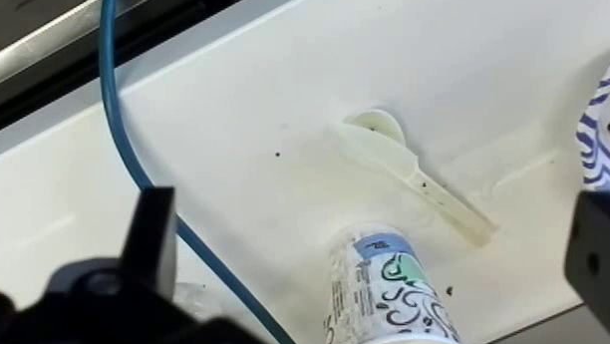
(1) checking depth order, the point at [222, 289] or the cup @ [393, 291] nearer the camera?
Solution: That's the cup @ [393, 291].
